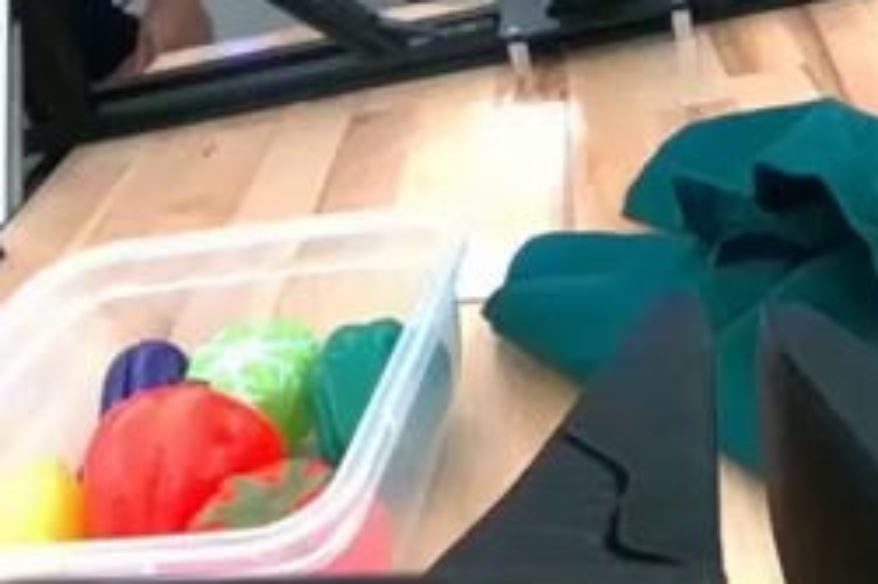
I'd like the distance from the camera to the red pepper at (183, 438). (in cm) Tell me briefly.
The red pepper at (183, 438) appears at a camera distance of 32.3 centimetres.
open gripper how much for the red pepper at (183, 438)? (in cm) Tell me briefly.
Edge to edge, the red pepper at (183, 438) spans 5.3 centimetres.
